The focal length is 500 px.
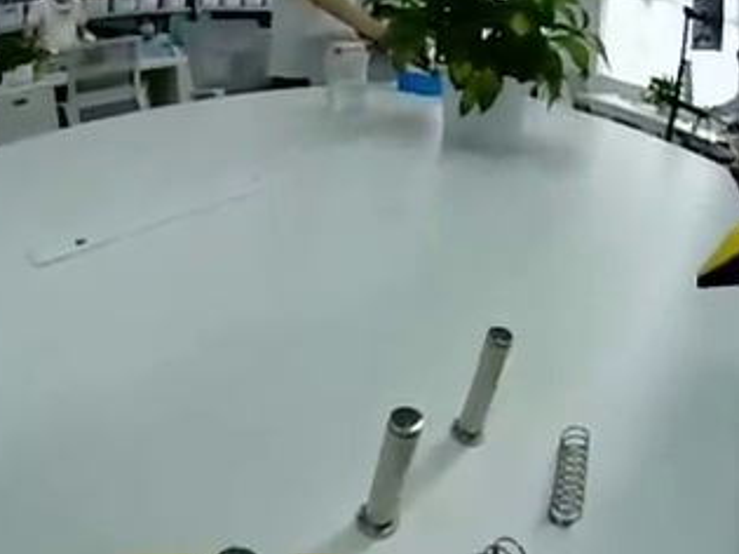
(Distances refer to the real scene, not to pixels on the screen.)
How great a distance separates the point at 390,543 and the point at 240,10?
219.64 inches

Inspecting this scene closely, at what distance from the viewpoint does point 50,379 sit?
22.6 cm

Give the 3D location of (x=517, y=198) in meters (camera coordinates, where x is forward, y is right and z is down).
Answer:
(0.575, 0.180, -0.095)

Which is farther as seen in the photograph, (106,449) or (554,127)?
(554,127)

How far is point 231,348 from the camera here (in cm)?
27.1

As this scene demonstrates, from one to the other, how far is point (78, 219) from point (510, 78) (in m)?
0.644

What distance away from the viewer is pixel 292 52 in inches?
62.24

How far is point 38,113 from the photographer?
217.7 centimetres

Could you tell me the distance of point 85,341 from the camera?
0.259m

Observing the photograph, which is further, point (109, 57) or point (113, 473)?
point (109, 57)

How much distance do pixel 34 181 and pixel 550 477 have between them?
2.119 ft

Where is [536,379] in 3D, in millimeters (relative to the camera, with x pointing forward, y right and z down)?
(277, 100, 56)

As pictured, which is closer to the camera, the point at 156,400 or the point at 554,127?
the point at 156,400

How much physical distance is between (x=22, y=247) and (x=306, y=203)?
27.5 centimetres

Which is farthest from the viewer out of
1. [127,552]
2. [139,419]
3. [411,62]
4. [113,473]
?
[411,62]

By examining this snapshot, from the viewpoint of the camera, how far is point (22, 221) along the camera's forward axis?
0.415 meters

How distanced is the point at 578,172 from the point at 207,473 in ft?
2.451

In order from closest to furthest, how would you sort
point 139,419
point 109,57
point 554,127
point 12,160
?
1. point 139,419
2. point 12,160
3. point 554,127
4. point 109,57

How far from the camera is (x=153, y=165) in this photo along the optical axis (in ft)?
1.918

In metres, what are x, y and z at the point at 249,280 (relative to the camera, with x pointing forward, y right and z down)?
(0.341, -0.084, 0.002)

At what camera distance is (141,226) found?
0.411m

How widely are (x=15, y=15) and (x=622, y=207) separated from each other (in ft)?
17.693

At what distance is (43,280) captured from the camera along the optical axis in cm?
31.5
